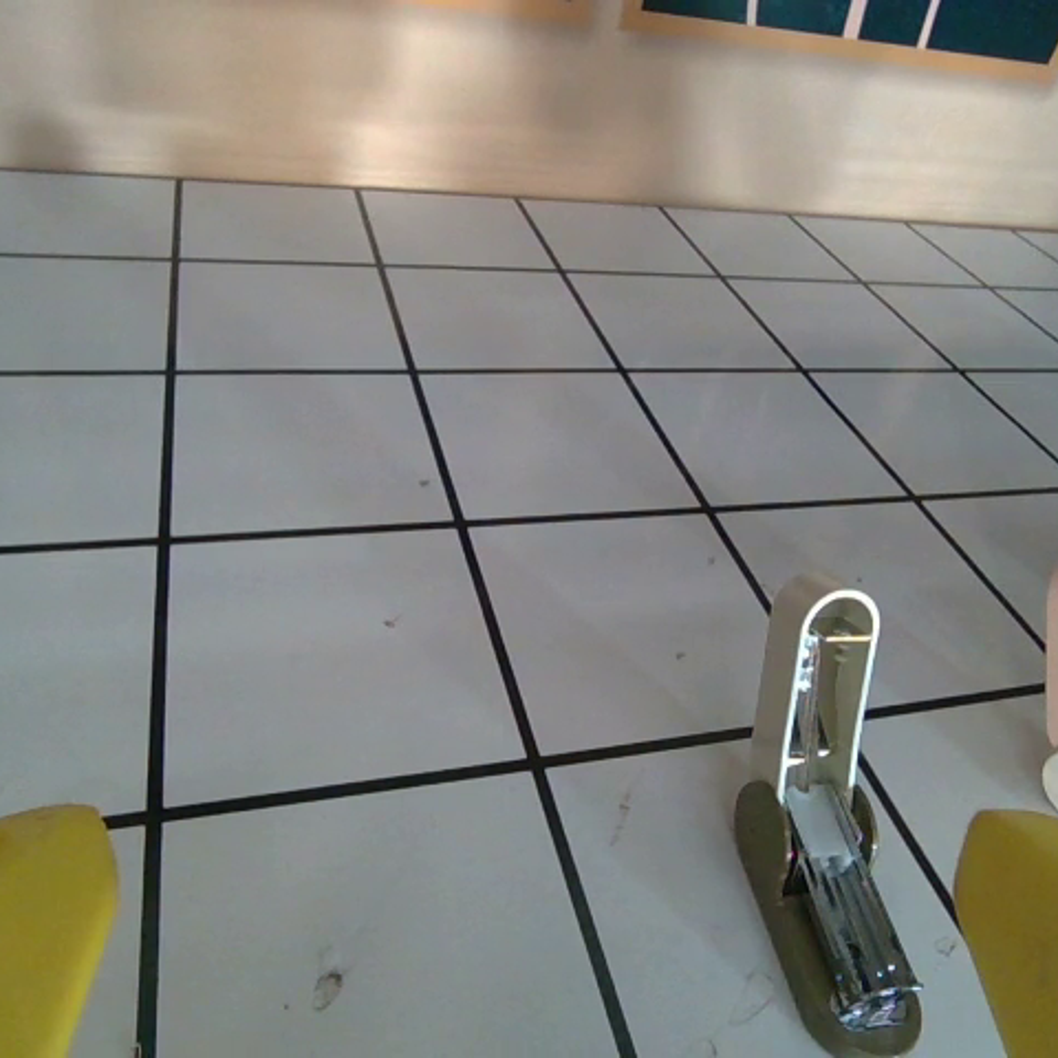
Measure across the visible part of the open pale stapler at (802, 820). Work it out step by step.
Actual span ≈ 3.5 cm
Endpoints: (735, 828), (870, 813)
Span in pixels = sqrt((870 - 735)^2 + (828 - 813)^2) = 136 px
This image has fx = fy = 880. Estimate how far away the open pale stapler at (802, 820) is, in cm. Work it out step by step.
Depth = focal length * actual span / span in pixels = 880 * 3.5 / 136 = 22.6 cm
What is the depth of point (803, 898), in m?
0.213
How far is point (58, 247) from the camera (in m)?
0.411
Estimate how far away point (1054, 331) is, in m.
0.533
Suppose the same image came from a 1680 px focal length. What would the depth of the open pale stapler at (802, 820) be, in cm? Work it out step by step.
Depth = focal length * actual span / span in pixels = 1680 * 3.5 / 136 = 43.2 cm
